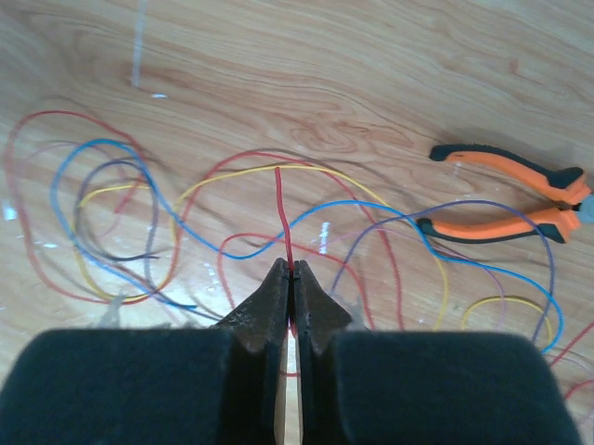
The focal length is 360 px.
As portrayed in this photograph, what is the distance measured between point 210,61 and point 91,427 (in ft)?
0.841

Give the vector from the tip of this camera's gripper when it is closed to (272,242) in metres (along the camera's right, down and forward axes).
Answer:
(-0.010, -0.003, 0.118)

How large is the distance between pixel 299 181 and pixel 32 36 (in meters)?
0.221

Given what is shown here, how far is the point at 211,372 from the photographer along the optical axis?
3.2cm

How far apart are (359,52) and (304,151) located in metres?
0.074

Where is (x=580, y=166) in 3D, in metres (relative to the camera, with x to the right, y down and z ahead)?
(0.187, -0.035, 0.233)

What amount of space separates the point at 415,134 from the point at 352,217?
0.230 ft

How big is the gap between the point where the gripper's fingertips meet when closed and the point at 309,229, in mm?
115

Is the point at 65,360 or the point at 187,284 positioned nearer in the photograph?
the point at 65,360

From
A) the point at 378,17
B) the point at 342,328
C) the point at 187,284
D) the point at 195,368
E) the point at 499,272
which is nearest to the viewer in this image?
the point at 195,368

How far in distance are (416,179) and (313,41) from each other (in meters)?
0.116

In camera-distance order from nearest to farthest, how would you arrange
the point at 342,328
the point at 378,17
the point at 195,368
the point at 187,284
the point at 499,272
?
the point at 195,368 → the point at 342,328 → the point at 378,17 → the point at 499,272 → the point at 187,284

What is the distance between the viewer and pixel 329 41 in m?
0.237

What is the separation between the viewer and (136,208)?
0.275 metres

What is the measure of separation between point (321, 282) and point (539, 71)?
19.9 centimetres

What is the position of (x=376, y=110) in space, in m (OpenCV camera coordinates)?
(0.055, -0.073, 0.242)

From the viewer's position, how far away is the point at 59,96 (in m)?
0.265

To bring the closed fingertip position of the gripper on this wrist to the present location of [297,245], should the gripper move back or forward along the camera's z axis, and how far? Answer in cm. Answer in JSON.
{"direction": "forward", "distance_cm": 11.6}

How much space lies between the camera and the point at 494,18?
22.3cm

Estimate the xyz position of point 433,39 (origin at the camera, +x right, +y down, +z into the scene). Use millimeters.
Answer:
(89, -116, 229)

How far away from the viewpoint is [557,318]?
254mm

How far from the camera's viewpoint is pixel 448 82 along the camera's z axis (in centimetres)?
23.3

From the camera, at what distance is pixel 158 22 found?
247 millimetres

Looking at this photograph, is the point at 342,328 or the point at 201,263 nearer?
the point at 342,328

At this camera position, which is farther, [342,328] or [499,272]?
[499,272]

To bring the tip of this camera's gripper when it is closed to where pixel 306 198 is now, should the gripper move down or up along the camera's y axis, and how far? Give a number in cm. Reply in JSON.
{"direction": "up", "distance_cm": 3.5}

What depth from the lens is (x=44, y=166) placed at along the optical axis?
277 mm
